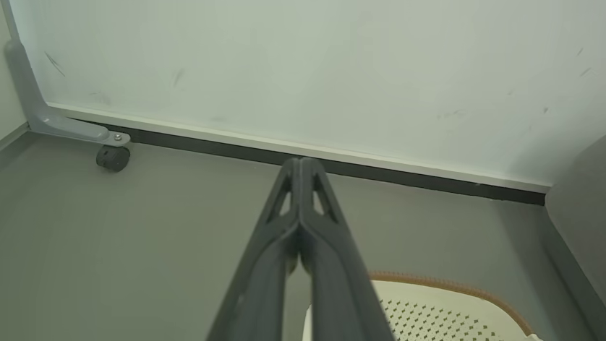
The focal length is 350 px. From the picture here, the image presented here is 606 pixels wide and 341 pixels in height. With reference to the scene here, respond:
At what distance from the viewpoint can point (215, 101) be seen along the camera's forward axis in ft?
2.364

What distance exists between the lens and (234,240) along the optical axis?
2.135ft

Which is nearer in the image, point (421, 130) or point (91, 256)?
point (91, 256)

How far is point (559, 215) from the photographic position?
652mm

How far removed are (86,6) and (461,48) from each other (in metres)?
0.690

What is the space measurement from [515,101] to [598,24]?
0.183 metres

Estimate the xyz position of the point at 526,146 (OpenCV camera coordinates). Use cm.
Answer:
(48.8, -5.3, 75.6)

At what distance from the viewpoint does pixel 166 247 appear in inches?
24.10

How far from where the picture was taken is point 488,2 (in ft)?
1.915

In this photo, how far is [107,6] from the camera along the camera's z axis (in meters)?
0.609

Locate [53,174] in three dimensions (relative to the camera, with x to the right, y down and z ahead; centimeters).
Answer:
(-49.8, 0.8, 68.1)

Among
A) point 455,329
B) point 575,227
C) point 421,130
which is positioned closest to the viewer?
point 455,329

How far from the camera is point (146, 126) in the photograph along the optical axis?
745 mm

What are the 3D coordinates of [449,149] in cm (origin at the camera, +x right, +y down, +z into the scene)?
(32.3, -4.7, 77.0)

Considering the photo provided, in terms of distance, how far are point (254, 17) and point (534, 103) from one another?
1.882 ft

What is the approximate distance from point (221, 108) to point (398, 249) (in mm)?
461

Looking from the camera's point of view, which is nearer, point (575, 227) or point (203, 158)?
point (575, 227)

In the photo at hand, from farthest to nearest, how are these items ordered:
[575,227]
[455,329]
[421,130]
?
[421,130], [575,227], [455,329]

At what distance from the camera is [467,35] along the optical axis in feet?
2.032

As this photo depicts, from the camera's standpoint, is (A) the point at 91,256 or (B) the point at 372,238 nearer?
(A) the point at 91,256

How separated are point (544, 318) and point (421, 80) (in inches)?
19.43

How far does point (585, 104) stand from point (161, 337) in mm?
882

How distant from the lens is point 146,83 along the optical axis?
0.701 meters
